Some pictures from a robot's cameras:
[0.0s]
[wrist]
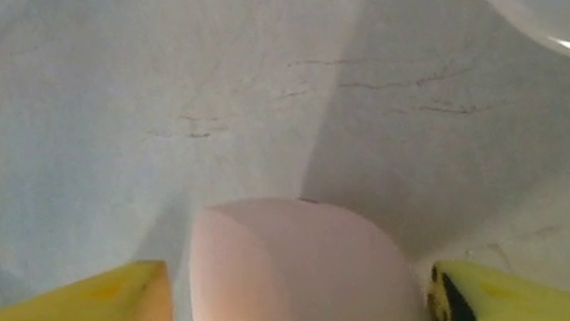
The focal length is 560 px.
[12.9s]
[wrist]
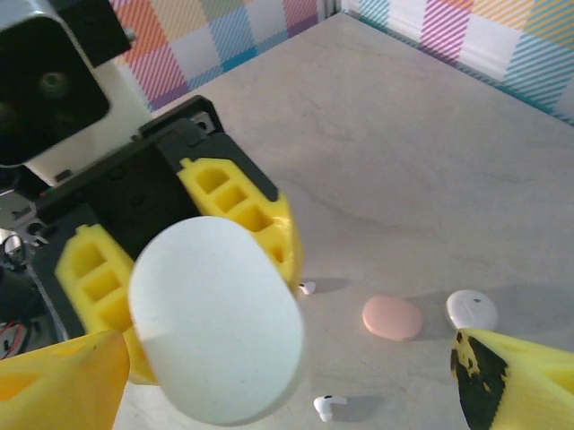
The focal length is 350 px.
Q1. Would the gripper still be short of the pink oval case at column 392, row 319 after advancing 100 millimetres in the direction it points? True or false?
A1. true

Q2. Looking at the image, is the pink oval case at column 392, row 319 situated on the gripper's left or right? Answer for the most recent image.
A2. right

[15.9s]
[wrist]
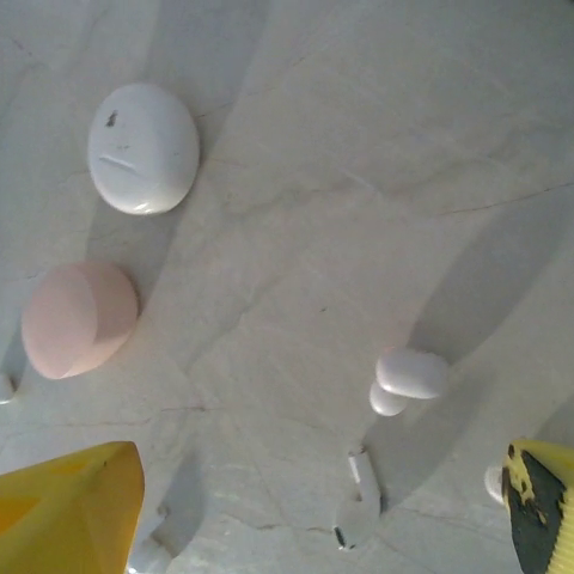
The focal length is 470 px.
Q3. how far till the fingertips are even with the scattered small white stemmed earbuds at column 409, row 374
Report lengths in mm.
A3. roughly 45 millimetres

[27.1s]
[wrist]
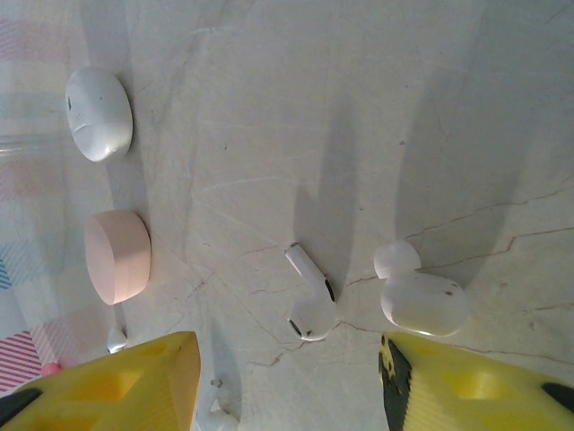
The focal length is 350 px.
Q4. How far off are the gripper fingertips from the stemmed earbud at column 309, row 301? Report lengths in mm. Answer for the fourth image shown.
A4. roughly 29 millimetres

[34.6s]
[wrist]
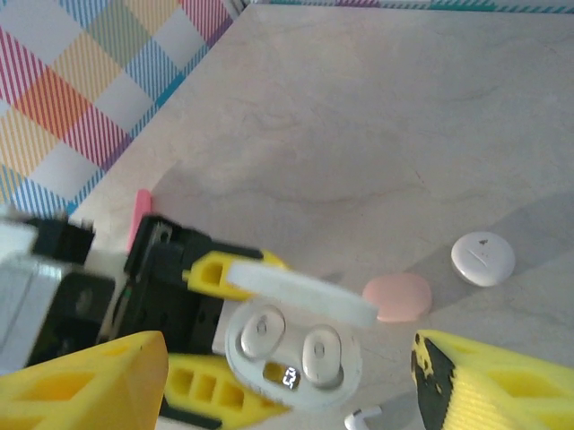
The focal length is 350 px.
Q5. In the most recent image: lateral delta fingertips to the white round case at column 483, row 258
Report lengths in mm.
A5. right 169 millimetres

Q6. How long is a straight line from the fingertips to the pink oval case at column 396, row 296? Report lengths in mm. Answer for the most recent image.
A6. roughly 242 millimetres

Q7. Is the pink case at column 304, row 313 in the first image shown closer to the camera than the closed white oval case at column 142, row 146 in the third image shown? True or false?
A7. true

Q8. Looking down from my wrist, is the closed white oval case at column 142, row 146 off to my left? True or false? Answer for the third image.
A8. true

